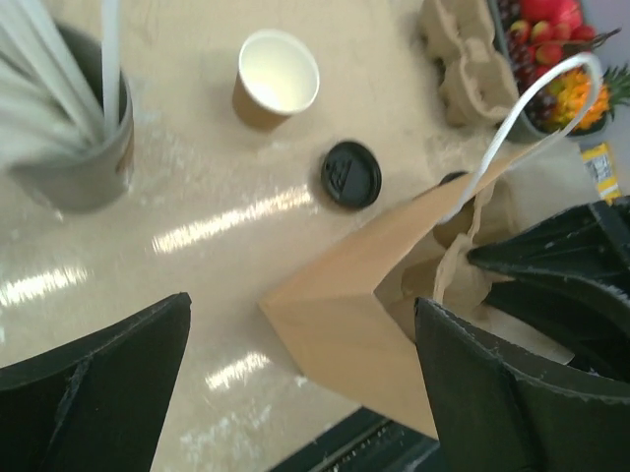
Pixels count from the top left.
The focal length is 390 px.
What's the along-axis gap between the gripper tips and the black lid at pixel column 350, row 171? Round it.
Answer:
I'd say 33 centimetres.
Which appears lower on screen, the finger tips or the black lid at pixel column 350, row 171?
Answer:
The finger tips are lower in the photo.
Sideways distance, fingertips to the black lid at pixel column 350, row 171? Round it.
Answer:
Best guess: 5 centimetres right.
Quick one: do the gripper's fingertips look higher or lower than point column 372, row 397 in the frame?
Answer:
The gripper's fingertips are higher in the frame.
